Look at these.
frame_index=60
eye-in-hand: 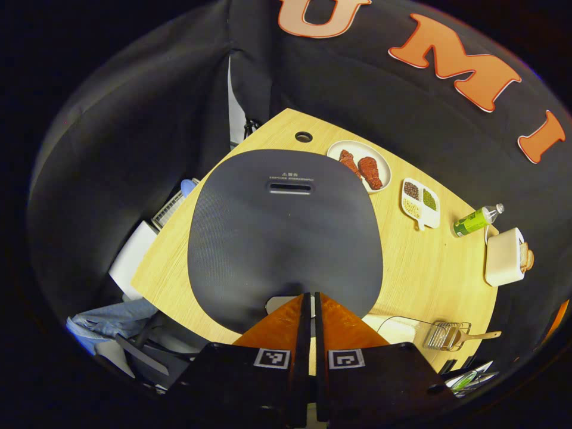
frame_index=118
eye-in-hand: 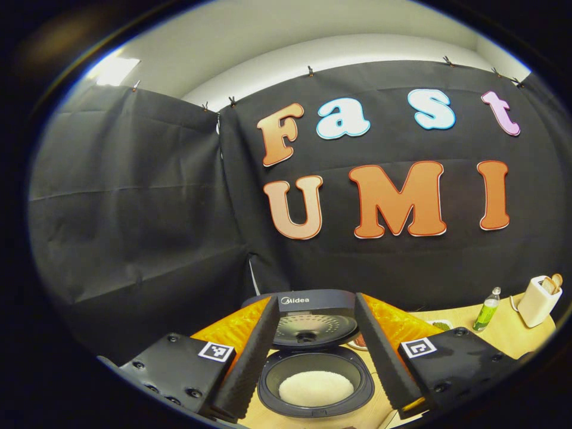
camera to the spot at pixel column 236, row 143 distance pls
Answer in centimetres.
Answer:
107.7 centimeters
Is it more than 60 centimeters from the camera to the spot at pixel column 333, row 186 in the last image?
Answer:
Yep
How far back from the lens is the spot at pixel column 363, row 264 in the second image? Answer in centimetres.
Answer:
69.6 centimeters
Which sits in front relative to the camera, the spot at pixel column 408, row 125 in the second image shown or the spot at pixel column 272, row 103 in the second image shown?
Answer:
The spot at pixel column 408, row 125 in the second image shown
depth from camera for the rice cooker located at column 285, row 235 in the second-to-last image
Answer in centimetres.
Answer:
18.4 centimeters
